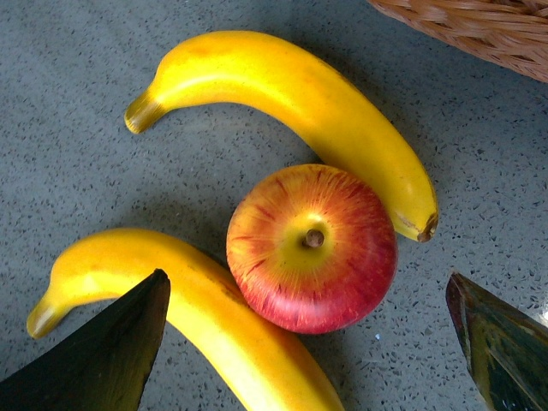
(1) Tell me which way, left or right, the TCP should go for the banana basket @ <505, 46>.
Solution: right
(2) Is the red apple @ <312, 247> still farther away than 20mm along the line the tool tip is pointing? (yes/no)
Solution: Yes.
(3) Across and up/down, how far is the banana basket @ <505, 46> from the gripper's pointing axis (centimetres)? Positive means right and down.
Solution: [11.8, -5.5]
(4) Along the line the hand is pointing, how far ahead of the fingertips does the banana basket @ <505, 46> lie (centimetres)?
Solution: 12.6
